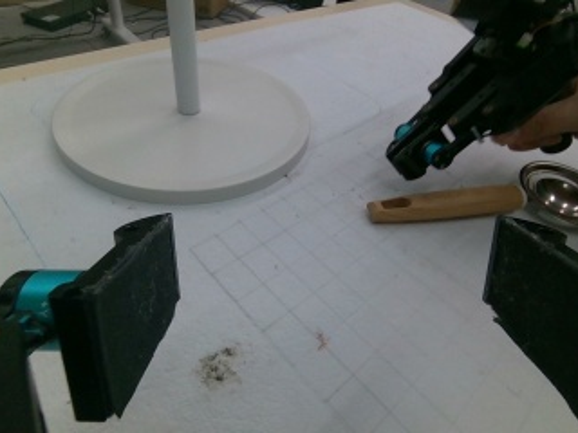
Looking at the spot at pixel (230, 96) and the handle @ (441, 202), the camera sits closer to the handle @ (441, 202).
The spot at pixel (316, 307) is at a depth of 22.4 cm.
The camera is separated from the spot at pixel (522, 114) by 24.3 cm.
